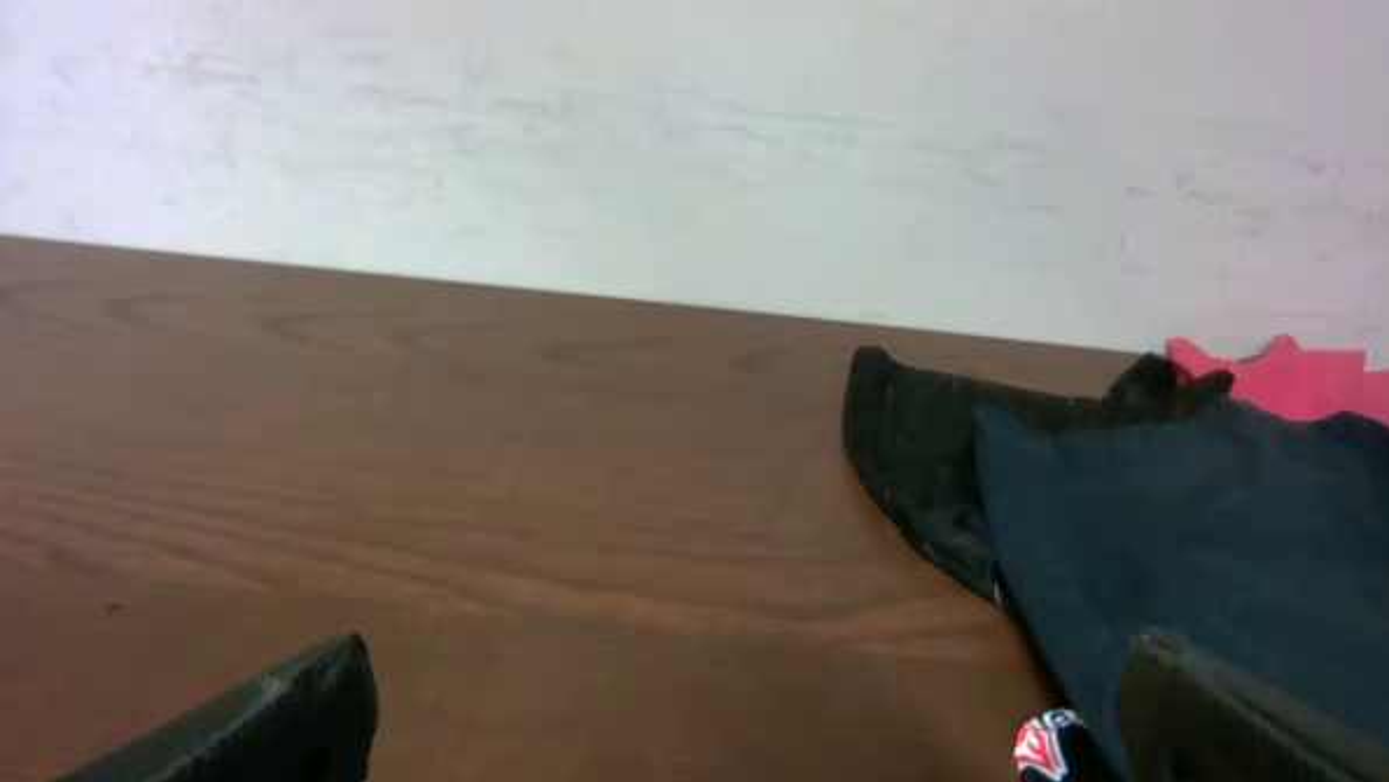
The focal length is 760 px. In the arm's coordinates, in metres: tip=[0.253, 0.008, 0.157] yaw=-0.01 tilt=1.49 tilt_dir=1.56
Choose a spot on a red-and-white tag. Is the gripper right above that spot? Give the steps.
Red-and-white tag: at (1049, 748)
Spot straight below the gripper: below the image
Offset right in the image ≈ 0.126 m
Offset up in the image ≈ 0.121 m
Image right, in the arm's axes = (cos(yaw), sin(yaw)) = (cos(-0.01), sin(-0.01)) = (1.000, -0.010)
Image up, in the arm's axes = (-sin(yaw), cos(yaw)) = (0.010, 1.000)
Move = offset right × image right + offset up × image up = 0.126 × (1.000, -0.010) + 0.121 × (0.010, 1.000) = (0.127, 0.120) m
New position = tip + move = (0.253, 0.008) + (0.127, 0.120) = (0.380, 0.128) m
Length of the move = √(0.127² + 0.120²) = 0.175 m
Lined up (within 0.02 m)? 0.175 ≥ 0.02, so no
